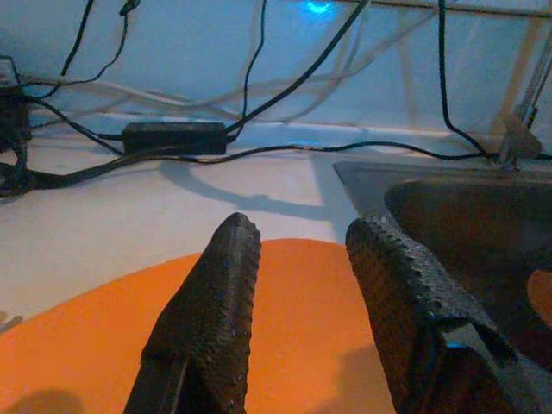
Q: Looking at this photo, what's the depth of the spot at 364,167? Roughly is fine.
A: Estimated at 0.46 meters.
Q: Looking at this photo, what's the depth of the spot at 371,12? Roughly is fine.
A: Estimated at 0.45 meters.
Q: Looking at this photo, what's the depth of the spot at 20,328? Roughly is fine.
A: Estimated at 0.16 meters.
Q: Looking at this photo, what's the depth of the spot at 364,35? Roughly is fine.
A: Estimated at 0.47 meters.
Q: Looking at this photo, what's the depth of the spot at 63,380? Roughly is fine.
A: Estimated at 0.15 meters.
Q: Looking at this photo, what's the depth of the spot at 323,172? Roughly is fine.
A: Estimated at 0.45 meters.
